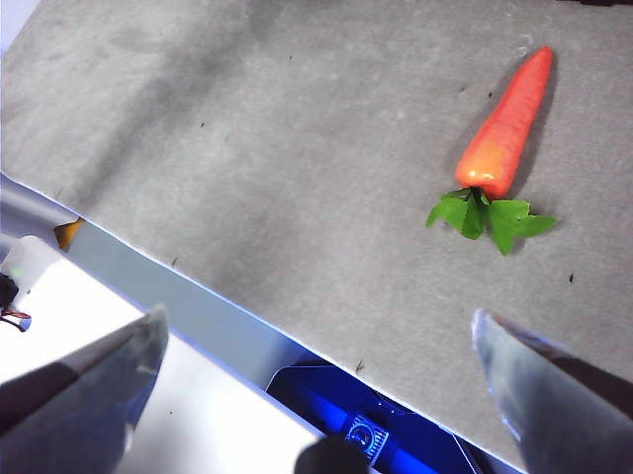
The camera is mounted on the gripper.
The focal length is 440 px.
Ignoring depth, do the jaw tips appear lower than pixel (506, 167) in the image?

Yes.

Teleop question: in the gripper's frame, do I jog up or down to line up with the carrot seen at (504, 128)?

Up.

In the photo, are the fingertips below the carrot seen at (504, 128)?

Yes.

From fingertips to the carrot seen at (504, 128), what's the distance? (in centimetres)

26.2 centimetres.

